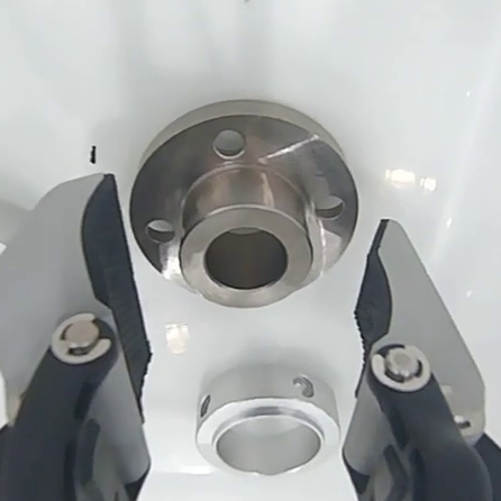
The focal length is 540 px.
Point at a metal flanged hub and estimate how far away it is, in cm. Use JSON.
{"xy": [242, 200], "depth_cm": 11.5}
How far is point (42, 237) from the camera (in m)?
0.107
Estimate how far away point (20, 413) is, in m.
0.079
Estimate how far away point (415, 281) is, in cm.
11.1
